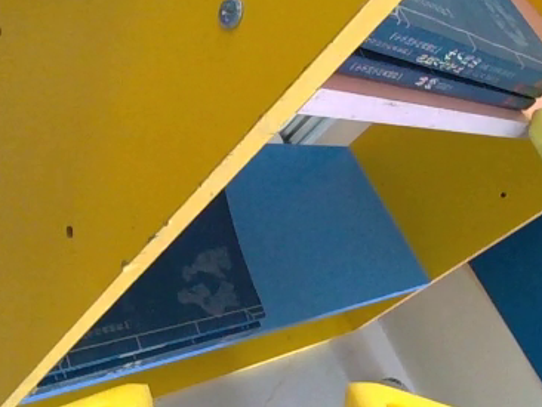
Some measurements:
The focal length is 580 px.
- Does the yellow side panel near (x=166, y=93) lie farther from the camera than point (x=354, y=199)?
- No
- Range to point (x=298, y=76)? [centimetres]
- 16.9 cm.
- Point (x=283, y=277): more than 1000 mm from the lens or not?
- No
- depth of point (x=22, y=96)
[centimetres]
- I'd estimate 28.9 cm.
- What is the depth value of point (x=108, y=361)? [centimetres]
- 35.3 cm, roughly.
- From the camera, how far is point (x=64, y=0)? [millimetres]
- It's roughly 257 mm from the lens.
